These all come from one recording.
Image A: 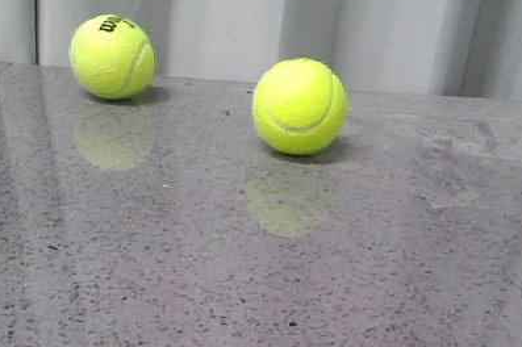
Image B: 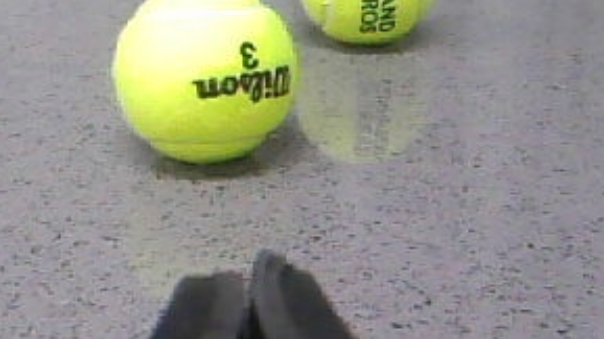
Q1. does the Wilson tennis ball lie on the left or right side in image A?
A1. left

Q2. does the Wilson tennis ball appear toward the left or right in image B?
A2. left

